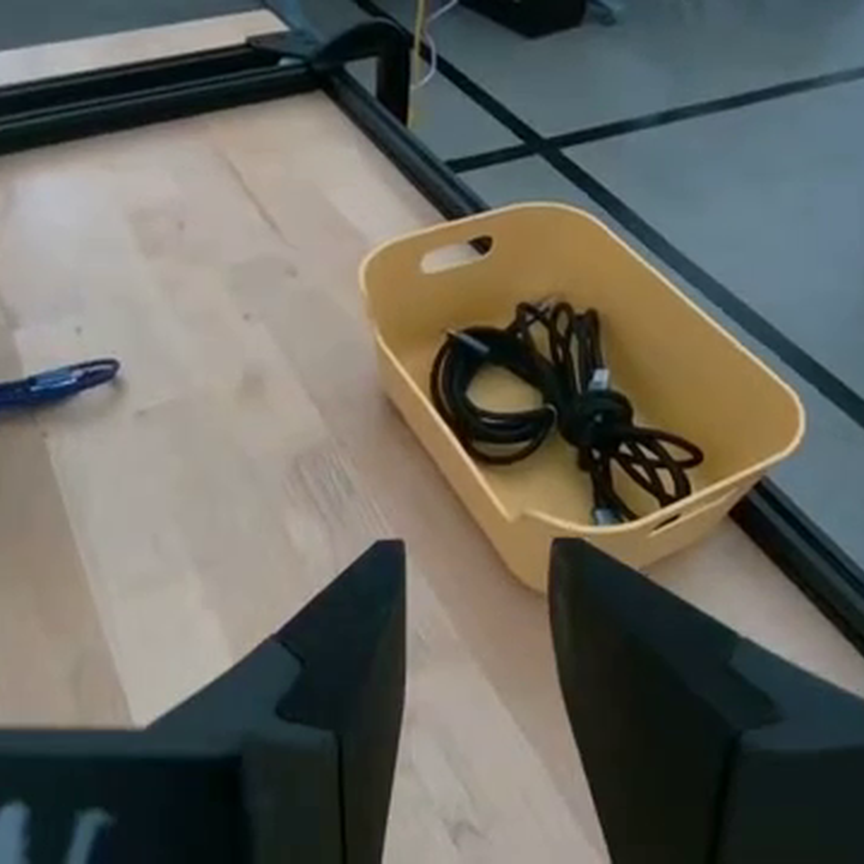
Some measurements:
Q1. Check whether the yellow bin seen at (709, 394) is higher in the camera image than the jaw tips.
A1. yes

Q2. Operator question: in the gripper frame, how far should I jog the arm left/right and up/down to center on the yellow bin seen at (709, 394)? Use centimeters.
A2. right 14.1 centimeters, down 5.8 centimeters

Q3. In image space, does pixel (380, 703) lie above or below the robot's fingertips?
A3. below

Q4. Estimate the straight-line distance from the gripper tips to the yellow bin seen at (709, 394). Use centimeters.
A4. 30.6 centimeters

